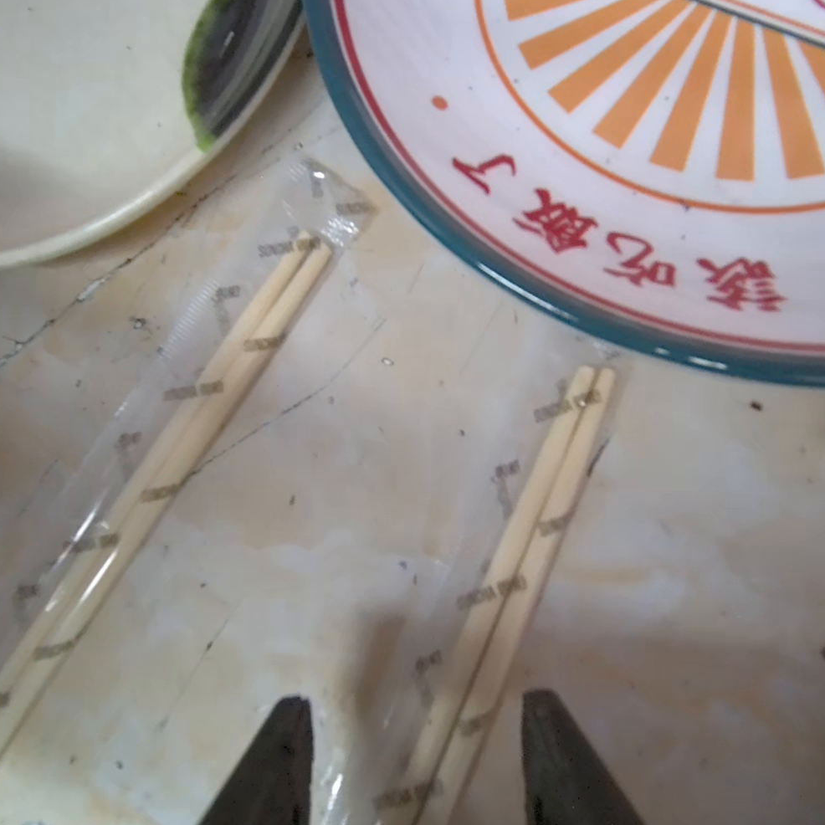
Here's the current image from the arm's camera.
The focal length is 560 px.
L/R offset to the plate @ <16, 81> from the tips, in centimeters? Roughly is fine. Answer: Left: 11cm
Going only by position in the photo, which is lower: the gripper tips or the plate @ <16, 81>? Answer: The gripper tips
